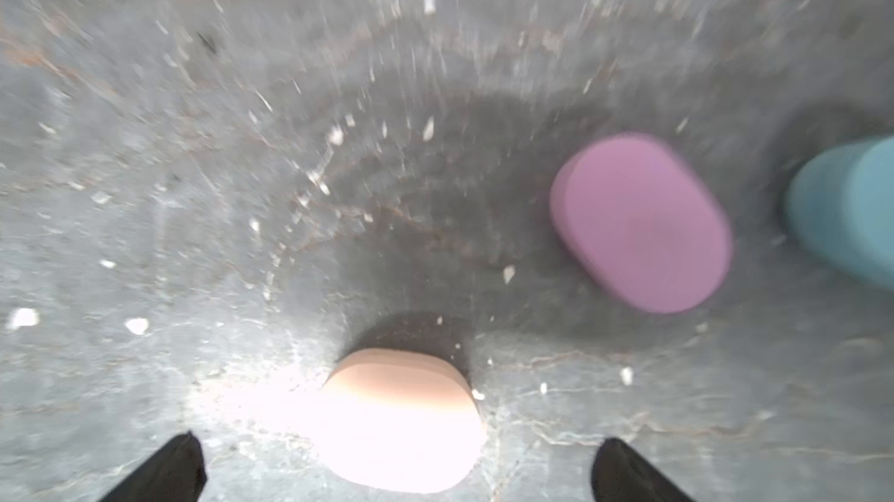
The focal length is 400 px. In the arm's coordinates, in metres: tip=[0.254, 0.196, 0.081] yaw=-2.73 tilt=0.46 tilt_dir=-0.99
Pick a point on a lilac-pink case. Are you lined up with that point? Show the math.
Lilac-pink case: pixel (637, 214)
Going straight down, the gripper lands at: (407, 370)
Gap right in the image ≈ 0.077 m
Gap up in the image ≈ 0.054 m
Image right, in the arm's axes = (cos(yaw), sin(yaw)) = (cos(-2.73), sin(-2.73)) = (-0.916, -0.400)
Image up, in the arm's axes = (-sin(yaw), cos(yaw)) = (0.400, -0.916)
Move = gap right × image right + gap up × image up = 0.077 × (-0.916, -0.400) + 0.054 × (0.400, -0.916) = (-0.049, -0.080) m
Goal = tip + move = (0.254, 0.196) + (-0.049, -0.080) = (0.205, 0.116) m
Distance to move = √((-0.049)² + (-0.080)²) = 0.094 m
Lined up (within 0.02 m)? 0.094 ≥ 0.02, so no
